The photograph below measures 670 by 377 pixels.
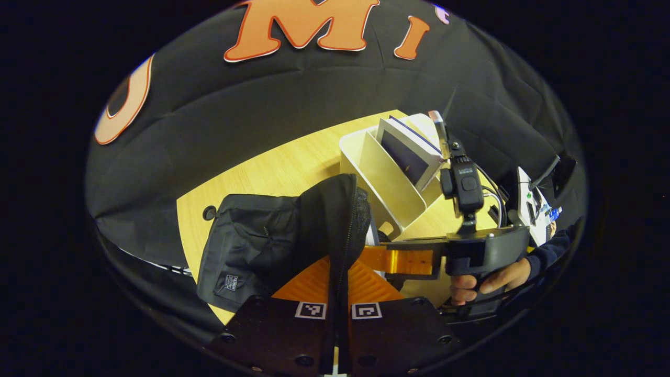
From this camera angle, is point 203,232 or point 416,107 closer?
point 203,232

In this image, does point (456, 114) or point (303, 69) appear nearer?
point (303, 69)

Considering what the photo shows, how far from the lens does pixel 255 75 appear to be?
0.873 feet

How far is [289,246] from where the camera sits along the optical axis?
319mm

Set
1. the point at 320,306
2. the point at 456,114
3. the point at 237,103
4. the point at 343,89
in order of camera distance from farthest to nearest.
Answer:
the point at 456,114
the point at 343,89
the point at 237,103
the point at 320,306

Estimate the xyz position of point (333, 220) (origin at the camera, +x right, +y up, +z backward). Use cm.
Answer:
(0.0, -2.7, -13.8)

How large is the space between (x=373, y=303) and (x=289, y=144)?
1.987 feet

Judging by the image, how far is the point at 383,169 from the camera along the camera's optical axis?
0.38 meters

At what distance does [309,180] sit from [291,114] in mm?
245

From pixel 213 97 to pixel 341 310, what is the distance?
0.47 m

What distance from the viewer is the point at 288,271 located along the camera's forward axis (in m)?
0.29

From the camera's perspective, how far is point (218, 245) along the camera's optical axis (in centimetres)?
28.0

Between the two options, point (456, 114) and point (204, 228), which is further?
point (456, 114)

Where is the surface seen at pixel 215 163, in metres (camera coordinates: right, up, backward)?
(-0.395, 0.109, -0.450)

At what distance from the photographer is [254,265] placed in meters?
0.28

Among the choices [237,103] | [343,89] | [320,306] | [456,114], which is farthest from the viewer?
[456,114]

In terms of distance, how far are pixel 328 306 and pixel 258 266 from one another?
28.5 centimetres

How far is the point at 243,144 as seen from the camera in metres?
0.46

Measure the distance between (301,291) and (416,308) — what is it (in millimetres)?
66

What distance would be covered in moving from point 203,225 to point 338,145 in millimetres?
564

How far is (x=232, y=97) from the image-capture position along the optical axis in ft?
0.94

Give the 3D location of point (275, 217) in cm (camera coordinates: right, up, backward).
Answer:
(-12.7, -6.2, -34.5)

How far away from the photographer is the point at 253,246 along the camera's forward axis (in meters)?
0.31
